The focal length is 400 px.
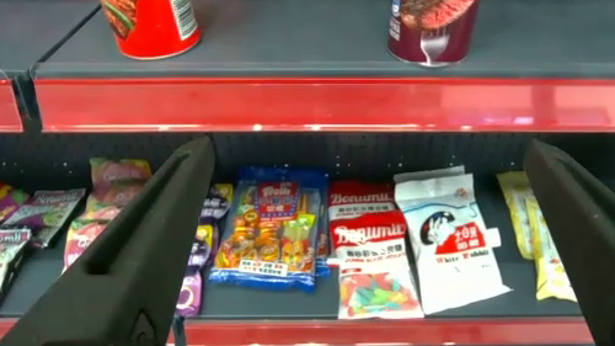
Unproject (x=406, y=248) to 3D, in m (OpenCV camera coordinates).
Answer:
(0.162, 0.122, 0.645)

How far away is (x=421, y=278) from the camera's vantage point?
608 millimetres

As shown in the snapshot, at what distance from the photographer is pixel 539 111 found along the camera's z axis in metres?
0.294

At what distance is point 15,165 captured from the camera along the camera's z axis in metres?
0.826

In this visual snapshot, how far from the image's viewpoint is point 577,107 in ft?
0.954

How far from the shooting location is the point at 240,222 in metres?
0.683

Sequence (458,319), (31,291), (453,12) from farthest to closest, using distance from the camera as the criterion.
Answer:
(31,291) > (458,319) > (453,12)

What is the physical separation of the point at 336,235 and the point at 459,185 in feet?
0.765

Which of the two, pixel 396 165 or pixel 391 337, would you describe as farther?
pixel 396 165

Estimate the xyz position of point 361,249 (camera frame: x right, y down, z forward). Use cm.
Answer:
(8.6, 12.0, 62.8)

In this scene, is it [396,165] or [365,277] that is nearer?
[365,277]

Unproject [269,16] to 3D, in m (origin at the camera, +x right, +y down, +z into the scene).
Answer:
(-0.034, -0.146, 0.382)

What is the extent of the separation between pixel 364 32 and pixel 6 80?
0.933 ft

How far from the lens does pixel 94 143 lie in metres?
0.781

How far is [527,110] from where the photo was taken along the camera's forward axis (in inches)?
11.60

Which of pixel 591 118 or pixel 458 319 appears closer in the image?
pixel 591 118

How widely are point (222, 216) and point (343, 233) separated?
0.712ft

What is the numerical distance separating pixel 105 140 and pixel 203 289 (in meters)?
0.349

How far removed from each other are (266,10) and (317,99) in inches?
5.59

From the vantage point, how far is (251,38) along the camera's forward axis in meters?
0.350

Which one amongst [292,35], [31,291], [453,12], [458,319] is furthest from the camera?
[31,291]

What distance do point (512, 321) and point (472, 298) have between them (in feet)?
0.215

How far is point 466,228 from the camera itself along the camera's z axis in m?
0.632
